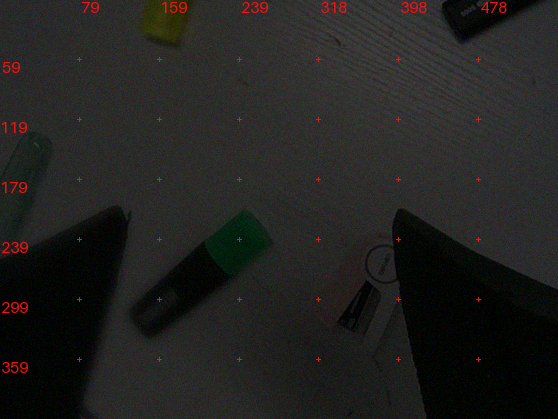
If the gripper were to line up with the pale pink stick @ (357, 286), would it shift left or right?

Right

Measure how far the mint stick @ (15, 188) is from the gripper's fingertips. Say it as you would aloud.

Two hundred forty-seven millimetres

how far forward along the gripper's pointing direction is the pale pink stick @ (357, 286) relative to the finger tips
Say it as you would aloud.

Thirty-one millimetres

